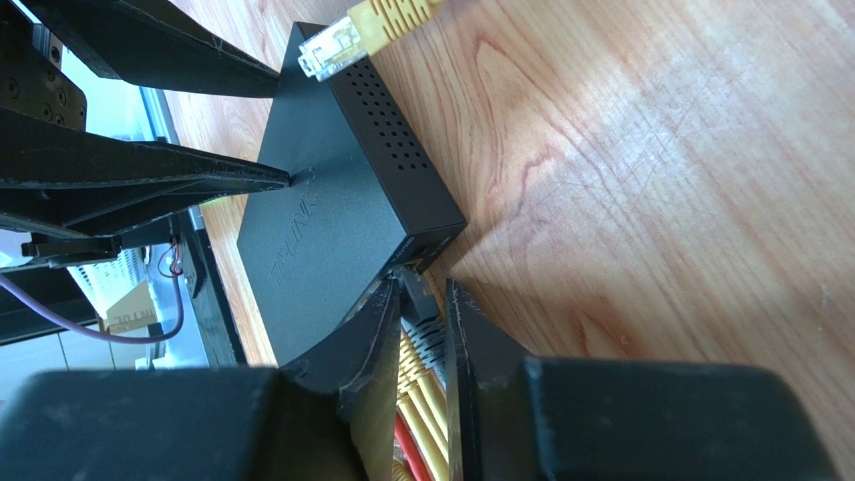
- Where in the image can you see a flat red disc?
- no flat red disc in this image
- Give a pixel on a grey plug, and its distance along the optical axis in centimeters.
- x=420, y=305, 15 centimetres
